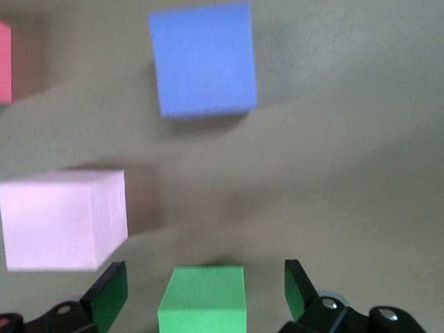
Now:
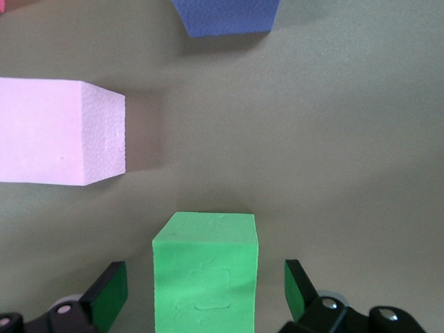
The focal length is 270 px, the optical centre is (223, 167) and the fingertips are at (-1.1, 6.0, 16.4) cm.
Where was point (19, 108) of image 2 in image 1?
[37, 209]
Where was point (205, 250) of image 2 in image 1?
[202, 317]
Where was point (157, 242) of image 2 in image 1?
[161, 312]
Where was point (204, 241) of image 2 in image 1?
[200, 307]
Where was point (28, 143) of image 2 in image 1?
[46, 237]
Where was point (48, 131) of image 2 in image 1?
[63, 226]
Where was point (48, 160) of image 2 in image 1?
[64, 250]
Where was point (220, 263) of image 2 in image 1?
[216, 326]
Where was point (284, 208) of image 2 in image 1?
[270, 259]
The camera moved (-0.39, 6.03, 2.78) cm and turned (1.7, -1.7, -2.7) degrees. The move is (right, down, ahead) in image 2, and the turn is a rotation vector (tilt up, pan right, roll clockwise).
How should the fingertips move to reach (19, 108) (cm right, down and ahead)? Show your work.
Same point in image 1: (37, 209)
Lens distortion: small
Without the rotation = (37, 209) rotated by (-1.7, 1.7, 2.7) degrees = (46, 208)
Parallax in y = 208 - 108 = 100 px
Pixels from centre = 208 - 167 = 41 px
Depth = (focal length * move down - pixels from centre * move ahead) / parallax = (270 * 6.03 - 41 * 2.78) / 100 = (1628.1 - 113.98) / 100 = 1514.12 / 100 = 15.1 cm
Right of the camera ~ -11.6 cm
Down from the camera ~ -3.4 cm
From the fingertips = (right, down, depth) - fingertips = (-11.6, -3.4, 15.1) - (-1.1, 6.0, 16.4) = (-10.5, -9.4, -1.3) cm
Would closing now pinch that exact spot? no
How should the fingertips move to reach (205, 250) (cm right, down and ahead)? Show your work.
Same point in image 1: (202, 317)
Lens distortion: small
Without the rotation = (202, 317) rotated by (-1.7, 1.7, 2.7) degrees = (202, 326)
Parallax in y = 326 - 250 = 76 px
Pixels from centre = 326 - 167 = 159 px
Depth = (focal length * move down - pixels from centre * move ahead) / parallax = (270 * 6.03 - 159 * 2.78) / 76 = (1628.1 - 442.02) / 76 = 1186.08 / 76 = 15.6 cm
Right of the camera = (x - centre x) * depth / focal length = (205 - 223) * 15.6 / 270 = -1.0 cm
Down from the camera = (y - centre y) * depth / focal length = (250 - 167) * 15.6 / 270 = 4.8 cm
From the fingertips = (right, down, depth) - fingertips = (-1.0, 4.8, 15.6) - (-1.1, 6.0, 16.4) = (0.1, -1.2, -0.8) cm
Would closing now pinch that exact spot? maybe
